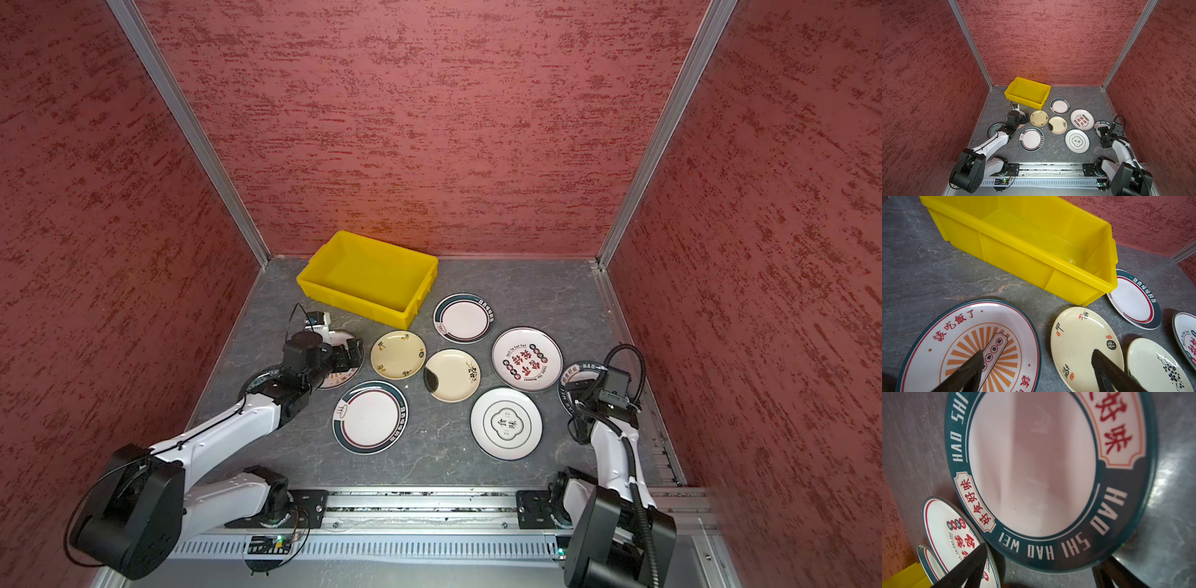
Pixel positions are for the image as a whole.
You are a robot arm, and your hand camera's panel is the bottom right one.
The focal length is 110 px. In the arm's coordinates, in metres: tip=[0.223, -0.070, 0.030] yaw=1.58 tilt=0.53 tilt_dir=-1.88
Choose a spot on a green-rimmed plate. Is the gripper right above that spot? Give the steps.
Green-rimmed plate: pixel (1031, 468)
Spot straight below the gripper: (1043, 538)
Error right in the picture ≈ -0.016 m
Error up in the picture ≈ 0.062 m
Picture right, in the arm's axes = (cos(yaw), sin(yaw)) = (cos(1.58), sin(1.58)) = (-0.009, 1.000)
Picture up, in the arm's axes = (-sin(yaw), cos(yaw)) = (-1.000, -0.009)
Move = error right * picture right + error up * picture up = -0.016 * (-0.009, 1.000) + 0.062 * (-1.000, -0.009) = (-0.062, -0.017) m
New position = tip + move = (0.223, -0.070) + (-0.062, -0.017) = (0.161, -0.087) m
Distance to move = sqrt((-0.062)^2 + (-0.017)^2) = 0.064 m
Lined up (within 0.02 m)? 0.064 >= 0.02, so no
